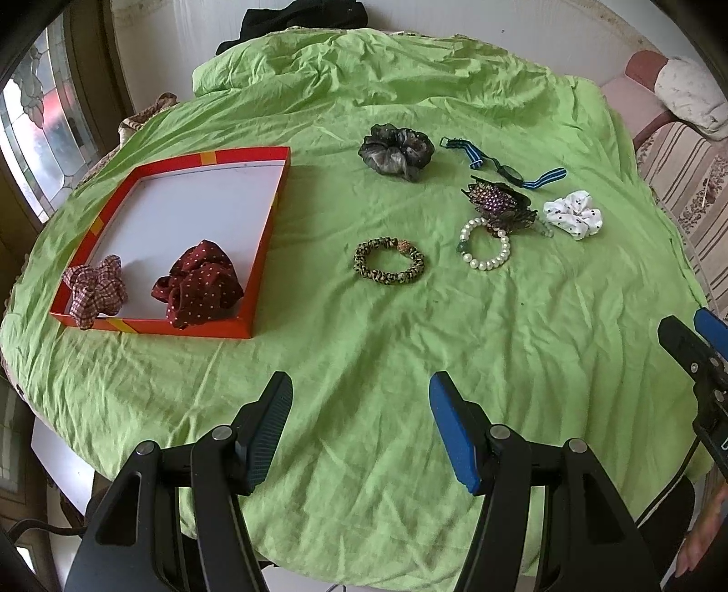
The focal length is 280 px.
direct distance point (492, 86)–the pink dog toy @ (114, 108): no pink dog toy in this image
grey scrunchie (x, y): (396, 149)
pixel of the dark red dotted scrunchie: (199, 285)
sensor-to-red tray distance: 24.1 centimeters
pixel of the striped watch: (504, 170)
